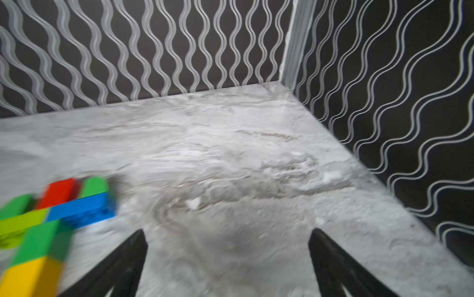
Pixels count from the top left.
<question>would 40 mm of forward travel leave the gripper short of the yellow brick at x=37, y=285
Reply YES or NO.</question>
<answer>NO</answer>
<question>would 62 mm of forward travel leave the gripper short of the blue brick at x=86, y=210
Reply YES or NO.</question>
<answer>YES</answer>
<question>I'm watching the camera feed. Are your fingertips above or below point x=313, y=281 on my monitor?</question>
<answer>Above</answer>
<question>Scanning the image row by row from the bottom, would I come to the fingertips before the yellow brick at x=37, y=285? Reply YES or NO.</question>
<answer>NO</answer>
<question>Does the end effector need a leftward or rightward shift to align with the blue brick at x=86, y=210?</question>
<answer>Left</answer>
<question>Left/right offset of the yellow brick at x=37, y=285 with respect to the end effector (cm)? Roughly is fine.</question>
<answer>18 cm left</answer>
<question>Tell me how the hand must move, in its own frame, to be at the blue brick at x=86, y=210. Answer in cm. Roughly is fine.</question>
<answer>18 cm left, then 7 cm down, then 8 cm forward</answer>
